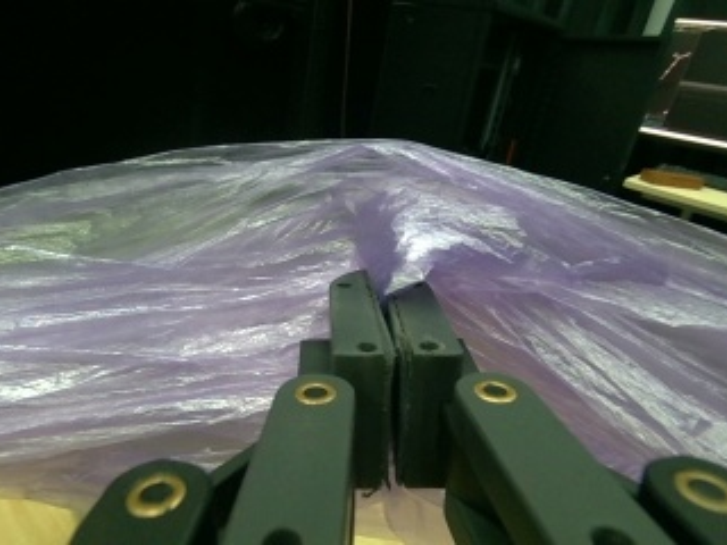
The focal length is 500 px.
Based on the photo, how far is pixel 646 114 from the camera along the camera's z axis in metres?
1.50

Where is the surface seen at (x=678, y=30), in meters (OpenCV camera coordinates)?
(0.945, -0.730, 1.539)

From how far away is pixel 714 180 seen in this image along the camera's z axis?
1495mm

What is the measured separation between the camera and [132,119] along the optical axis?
126.2 cm

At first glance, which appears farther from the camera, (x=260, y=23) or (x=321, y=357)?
(x=260, y=23)

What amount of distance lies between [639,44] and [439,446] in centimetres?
184.2

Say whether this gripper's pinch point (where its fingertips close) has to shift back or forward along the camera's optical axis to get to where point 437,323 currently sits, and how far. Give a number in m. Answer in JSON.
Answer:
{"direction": "back", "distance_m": 0.028}

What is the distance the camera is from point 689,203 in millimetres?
1358

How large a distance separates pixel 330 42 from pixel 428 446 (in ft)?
5.17

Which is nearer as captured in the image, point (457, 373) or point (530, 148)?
point (457, 373)

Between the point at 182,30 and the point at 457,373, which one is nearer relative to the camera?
the point at 457,373

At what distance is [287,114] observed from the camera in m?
1.58

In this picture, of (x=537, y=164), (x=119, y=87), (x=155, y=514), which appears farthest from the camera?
(x=537, y=164)

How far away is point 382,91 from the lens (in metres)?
1.62

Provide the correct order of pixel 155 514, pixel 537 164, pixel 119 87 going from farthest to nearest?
pixel 537 164 → pixel 119 87 → pixel 155 514

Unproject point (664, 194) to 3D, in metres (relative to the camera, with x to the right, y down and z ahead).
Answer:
(0.811, -0.212, 1.381)

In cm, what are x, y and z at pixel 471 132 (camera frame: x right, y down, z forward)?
(42.8, -55.9, 200.3)

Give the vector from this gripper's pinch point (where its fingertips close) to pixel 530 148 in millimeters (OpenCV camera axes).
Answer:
(631, -479, 1808)

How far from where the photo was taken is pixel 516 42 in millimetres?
1880

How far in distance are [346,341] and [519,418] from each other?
0.091 ft

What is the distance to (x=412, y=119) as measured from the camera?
1.61 meters

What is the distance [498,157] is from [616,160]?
573mm

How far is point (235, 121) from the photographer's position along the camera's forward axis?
148.2cm

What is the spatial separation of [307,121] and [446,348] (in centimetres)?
156.8

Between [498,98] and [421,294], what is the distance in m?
2.07

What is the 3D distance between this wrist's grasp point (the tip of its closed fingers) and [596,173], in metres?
1.71

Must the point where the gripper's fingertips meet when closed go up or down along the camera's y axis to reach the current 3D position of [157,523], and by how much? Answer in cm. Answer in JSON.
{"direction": "down", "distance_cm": 1.9}
